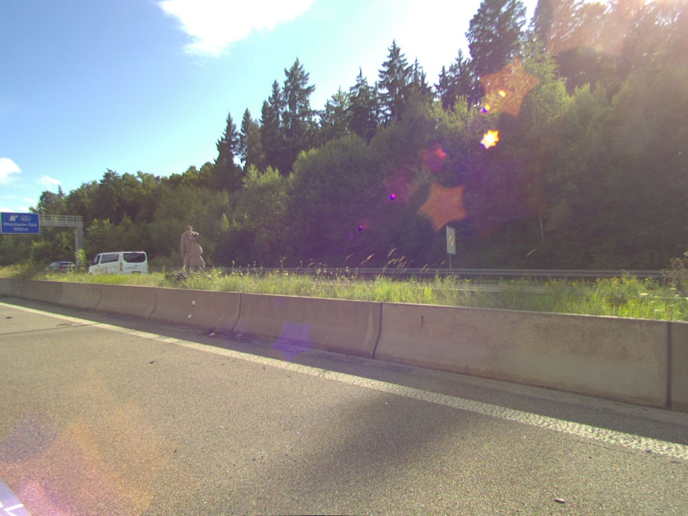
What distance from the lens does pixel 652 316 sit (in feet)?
15.5

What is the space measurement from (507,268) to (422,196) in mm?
6889

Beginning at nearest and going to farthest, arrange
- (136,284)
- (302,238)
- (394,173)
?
1. (136,284)
2. (394,173)
3. (302,238)

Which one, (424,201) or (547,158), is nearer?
(547,158)

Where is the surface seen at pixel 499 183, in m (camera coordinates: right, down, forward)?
(8.84, -4.16, 25.14)

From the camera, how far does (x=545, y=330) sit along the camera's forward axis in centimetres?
525

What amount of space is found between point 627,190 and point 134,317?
1101 inches

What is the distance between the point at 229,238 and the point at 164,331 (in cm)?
3821

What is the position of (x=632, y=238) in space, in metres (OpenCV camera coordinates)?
(14.48, -0.93, 22.45)

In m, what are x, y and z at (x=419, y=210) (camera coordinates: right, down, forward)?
(5.62, -3.43, 32.32)

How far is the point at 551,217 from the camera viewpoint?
24.2 m

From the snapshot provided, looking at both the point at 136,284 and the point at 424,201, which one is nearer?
the point at 136,284

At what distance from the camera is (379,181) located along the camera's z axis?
101ft

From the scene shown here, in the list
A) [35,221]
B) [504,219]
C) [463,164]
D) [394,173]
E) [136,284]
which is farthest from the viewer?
[35,221]

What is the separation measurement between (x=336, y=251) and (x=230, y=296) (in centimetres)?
2782

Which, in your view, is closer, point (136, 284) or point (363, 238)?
point (136, 284)

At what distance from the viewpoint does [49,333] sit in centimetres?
893

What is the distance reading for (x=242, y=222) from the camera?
4404 cm

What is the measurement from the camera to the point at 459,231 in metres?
28.9

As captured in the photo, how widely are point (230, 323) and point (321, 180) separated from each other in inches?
1040

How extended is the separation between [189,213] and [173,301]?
275 centimetres

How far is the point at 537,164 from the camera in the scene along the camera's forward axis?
2448 cm

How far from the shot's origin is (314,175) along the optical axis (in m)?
34.6
